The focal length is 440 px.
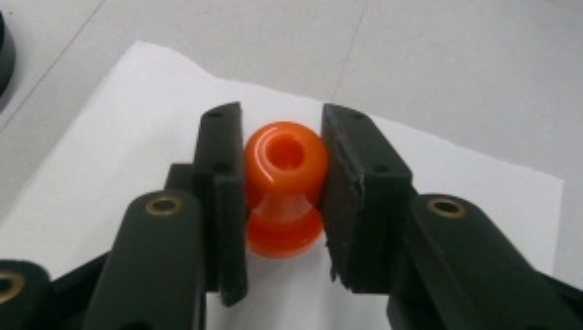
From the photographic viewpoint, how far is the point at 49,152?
125 mm

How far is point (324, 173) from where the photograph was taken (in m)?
0.099

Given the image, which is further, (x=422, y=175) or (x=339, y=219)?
(x=422, y=175)

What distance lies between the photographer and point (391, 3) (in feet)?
0.613

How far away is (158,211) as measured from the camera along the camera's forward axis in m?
0.071

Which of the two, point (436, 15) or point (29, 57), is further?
point (436, 15)

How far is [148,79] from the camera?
0.145 m

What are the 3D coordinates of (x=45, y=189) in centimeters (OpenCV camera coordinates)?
(-7.0, 0.7, 12.0)

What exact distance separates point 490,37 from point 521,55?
0.014 metres

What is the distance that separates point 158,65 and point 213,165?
0.085 meters

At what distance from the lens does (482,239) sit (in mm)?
69

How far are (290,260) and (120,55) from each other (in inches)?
3.57

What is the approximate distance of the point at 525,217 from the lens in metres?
0.146

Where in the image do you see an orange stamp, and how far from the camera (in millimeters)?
(284, 187), 96 millimeters

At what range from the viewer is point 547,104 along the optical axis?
0.174 m

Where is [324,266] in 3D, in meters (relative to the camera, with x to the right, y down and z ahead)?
(0.009, 0.029, 0.124)

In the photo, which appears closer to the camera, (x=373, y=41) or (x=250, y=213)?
(x=250, y=213)

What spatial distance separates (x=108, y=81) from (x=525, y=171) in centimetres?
14.3
